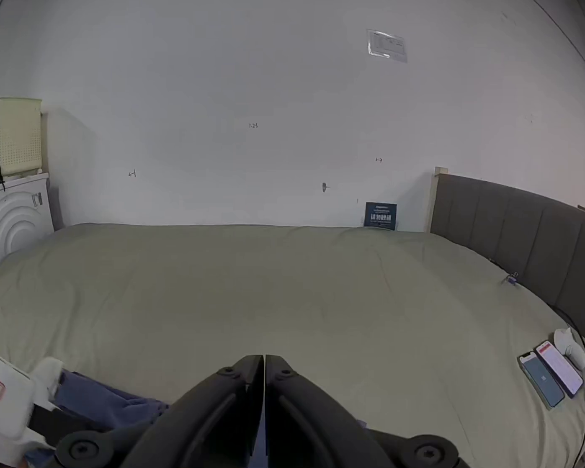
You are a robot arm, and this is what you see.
pixel <408, 334> depth from viewpoint: 38.4cm
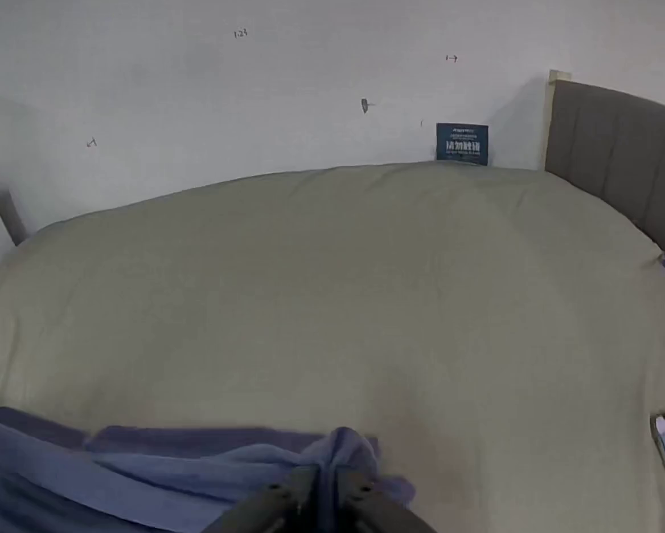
pixel <335, 391> depth from viewpoint: 28.4cm
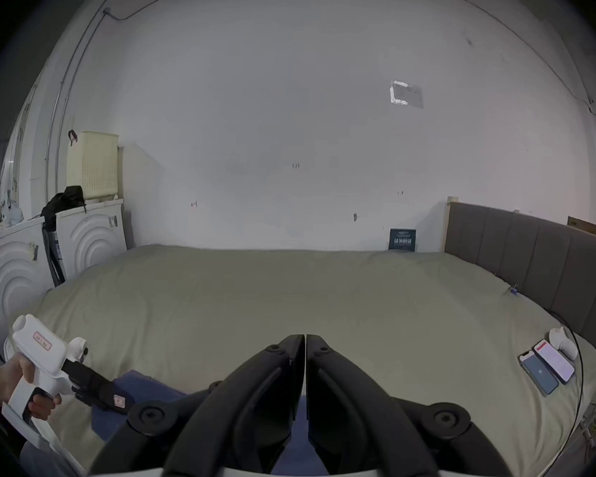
pixel <317, 221> depth from viewpoint: 112.5cm
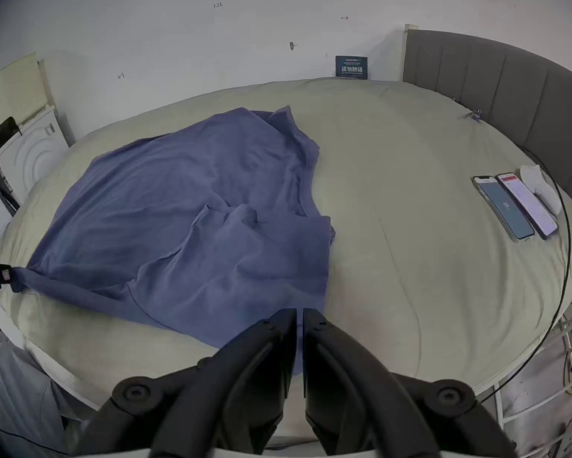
pixel <383, 277> depth from viewpoint: 19.3cm
